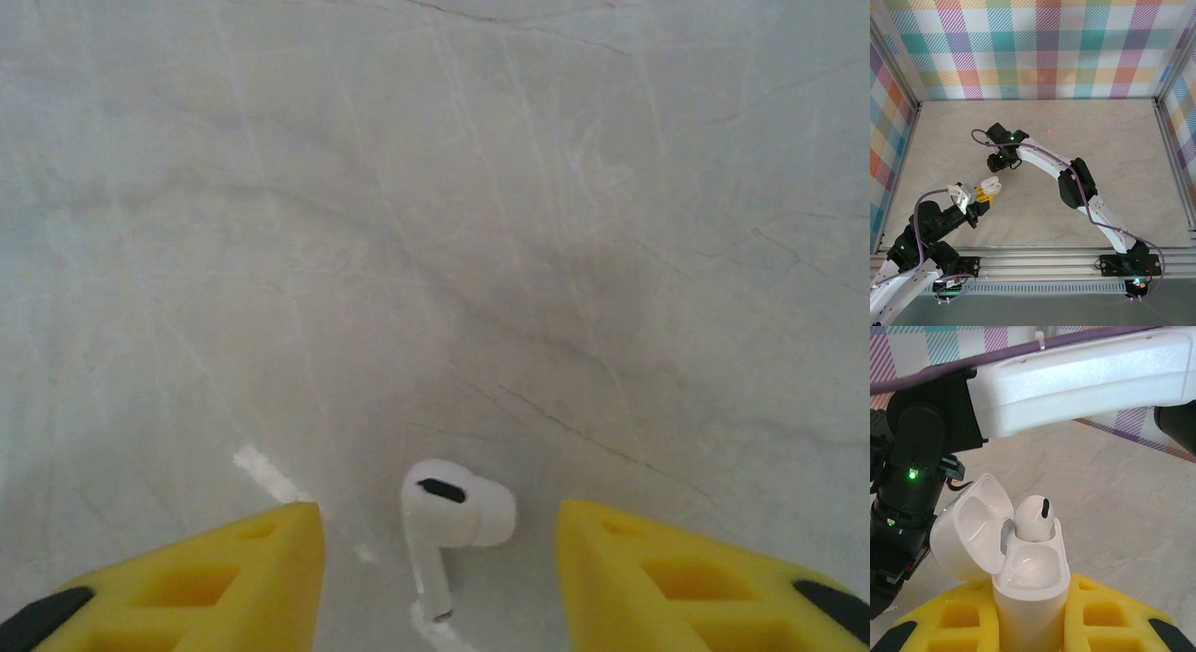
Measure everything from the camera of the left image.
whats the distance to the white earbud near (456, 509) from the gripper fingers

10 millimeters in a straight line.

